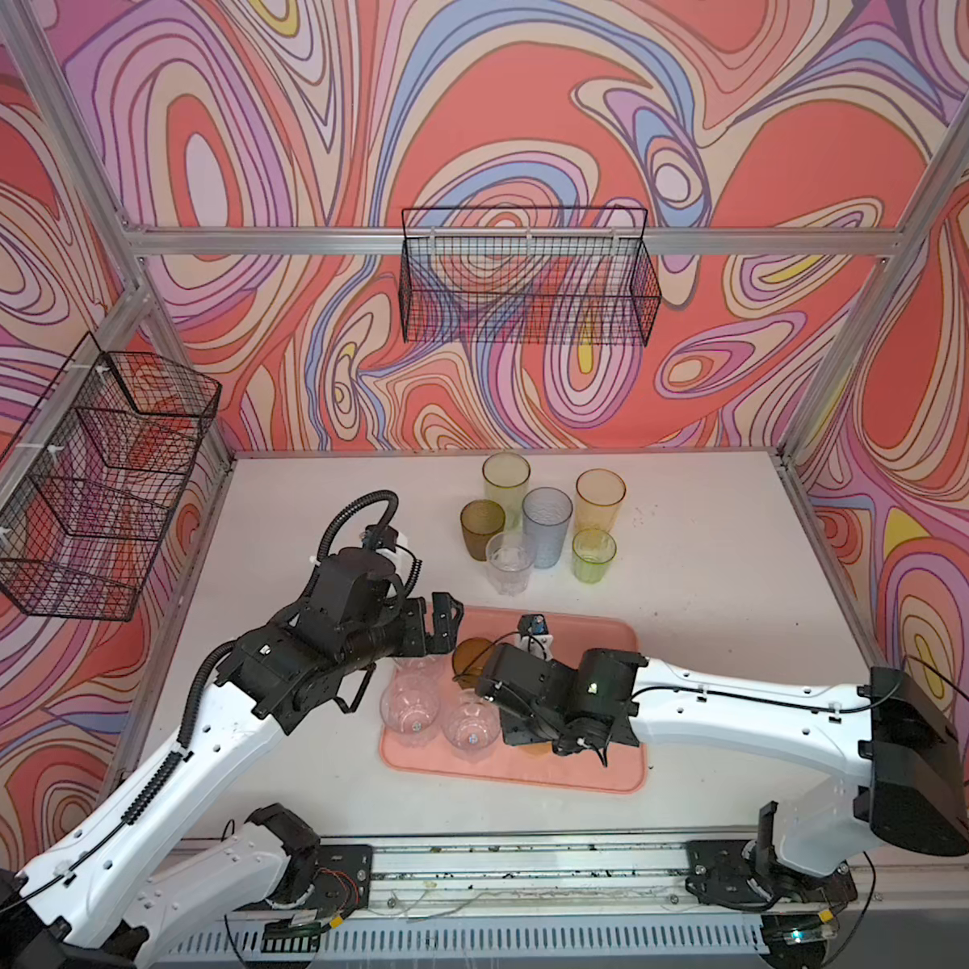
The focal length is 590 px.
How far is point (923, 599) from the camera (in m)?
0.899
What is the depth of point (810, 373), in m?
1.137
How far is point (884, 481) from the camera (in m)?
0.981
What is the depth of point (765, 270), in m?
0.976
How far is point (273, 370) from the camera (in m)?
1.114
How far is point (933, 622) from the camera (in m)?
0.877
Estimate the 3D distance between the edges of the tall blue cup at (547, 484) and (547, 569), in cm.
15.2
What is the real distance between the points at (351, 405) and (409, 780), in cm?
70.2
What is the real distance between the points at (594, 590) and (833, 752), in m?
0.594
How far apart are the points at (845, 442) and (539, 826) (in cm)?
86.3
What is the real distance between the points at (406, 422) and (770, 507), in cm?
74.4
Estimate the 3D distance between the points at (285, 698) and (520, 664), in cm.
22.6
